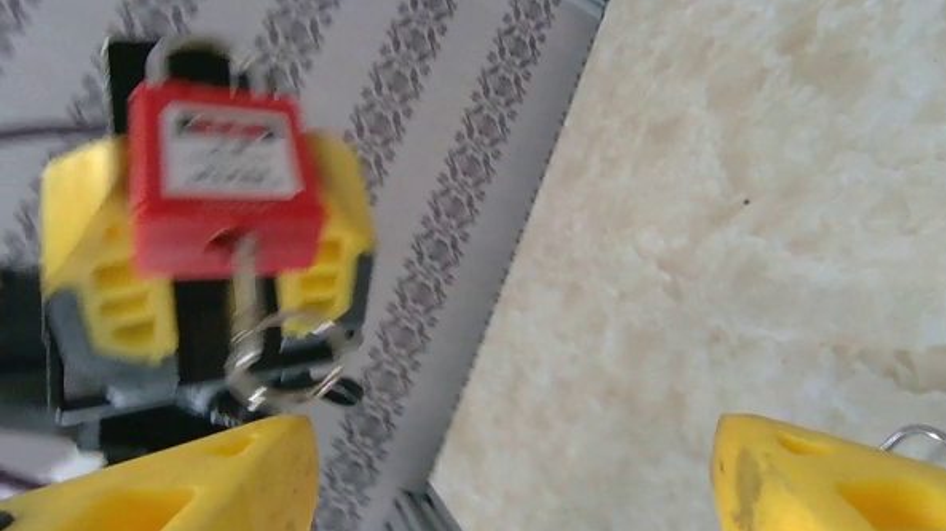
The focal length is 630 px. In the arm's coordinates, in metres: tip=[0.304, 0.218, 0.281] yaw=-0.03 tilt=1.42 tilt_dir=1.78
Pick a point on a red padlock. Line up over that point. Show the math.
Red padlock: at (220, 171)
Spot straight below the gripper: below the picture
Error right in the picture ≈ -0.033 m
Error up in the picture ≈ 0.064 m
Picture right, in the arm's axes = (cos(yaw), sin(yaw)) = (cos(-0.03), sin(-0.03)) = (1.000, -0.030)
Picture up, in the arm's axes = (-sin(yaw), cos(yaw)) = (0.030, 1.000)
Move = error right * picture right + error up * picture up = -0.033 * (1.000, -0.030) + 0.064 * (0.030, 1.000) = (-0.031, 0.065) m
Target = tip + move = (0.304, 0.218) + (-0.031, 0.065) = (0.273, 0.283) m
Length of the move = sqrt((-0.031)^2 + 0.065^2) = 0.072 m
Already lined up (within 0.02 m)? 0.072 >= 0.02, so no
